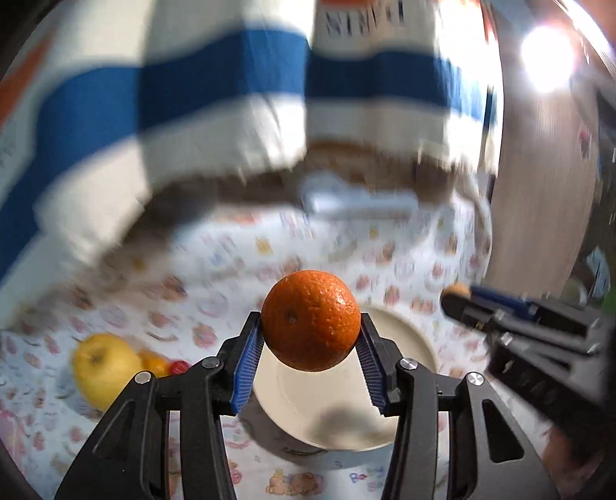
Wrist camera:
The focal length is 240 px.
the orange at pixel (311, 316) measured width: 0.044 meters.
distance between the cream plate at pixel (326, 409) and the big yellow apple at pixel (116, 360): 0.205 meters.
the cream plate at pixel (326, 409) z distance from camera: 0.190 meters.
